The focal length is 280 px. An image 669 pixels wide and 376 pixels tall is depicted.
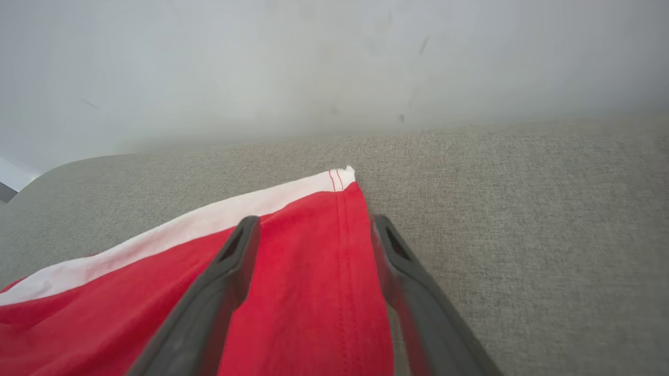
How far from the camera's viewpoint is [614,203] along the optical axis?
0.113 metres

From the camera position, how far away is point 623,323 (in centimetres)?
8.4

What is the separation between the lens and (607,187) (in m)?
0.119

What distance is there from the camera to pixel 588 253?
10.1 centimetres

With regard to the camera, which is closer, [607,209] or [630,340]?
[630,340]

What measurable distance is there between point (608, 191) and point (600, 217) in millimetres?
17

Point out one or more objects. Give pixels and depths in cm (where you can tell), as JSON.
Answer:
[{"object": "red hem", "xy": [312, 296], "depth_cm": 11.9}, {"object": "pale wall", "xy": [301, 63]}]

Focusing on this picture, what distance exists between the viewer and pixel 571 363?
0.080 metres

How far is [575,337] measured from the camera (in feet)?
0.276

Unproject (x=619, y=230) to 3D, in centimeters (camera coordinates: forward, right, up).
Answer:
(10.5, 10.7, -1.6)

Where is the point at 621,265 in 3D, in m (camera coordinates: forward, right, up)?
(0.096, 0.099, -0.027)

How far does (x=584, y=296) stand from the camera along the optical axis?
92 millimetres

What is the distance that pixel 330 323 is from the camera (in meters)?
0.109

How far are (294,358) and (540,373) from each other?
0.258 feet

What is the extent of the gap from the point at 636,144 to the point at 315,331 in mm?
175

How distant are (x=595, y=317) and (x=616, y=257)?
26 millimetres
